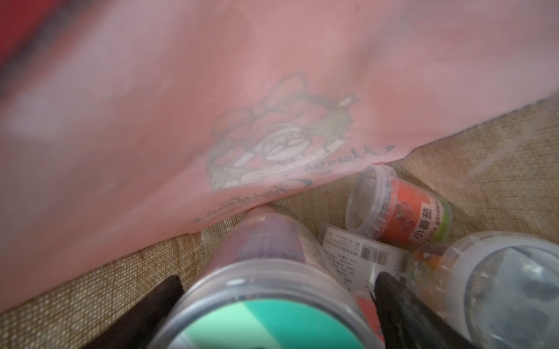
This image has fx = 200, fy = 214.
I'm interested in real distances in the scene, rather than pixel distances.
The vector from the spot at pixel 99,328 to the spot at pixel 385,300 has a length of 158 millimetres.
The distance of the spot at pixel 436,309 from the spot at pixel 196,305 is about 114 millimetres.
The spot at pixel 385,300 sits 86 millimetres from the camera.
The estimated depth of the spot at pixel 155,299 from the camera is 77 millimetres.
Relative to the camera, the spot at pixel 398,330 sits at a depth of 80 millimetres.
